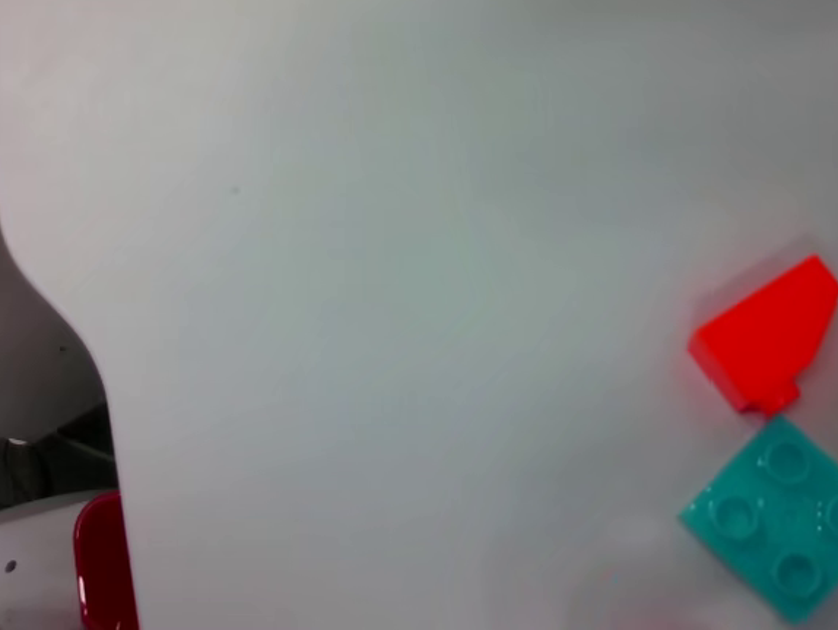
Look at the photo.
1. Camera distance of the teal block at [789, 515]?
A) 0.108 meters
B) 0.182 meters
B
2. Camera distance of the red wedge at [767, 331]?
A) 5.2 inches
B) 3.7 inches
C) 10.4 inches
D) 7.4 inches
D
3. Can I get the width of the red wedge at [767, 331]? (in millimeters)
19 millimeters
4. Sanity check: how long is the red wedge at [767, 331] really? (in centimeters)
3.0 centimeters
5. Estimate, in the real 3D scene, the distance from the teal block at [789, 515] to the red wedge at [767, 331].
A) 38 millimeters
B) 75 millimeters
A
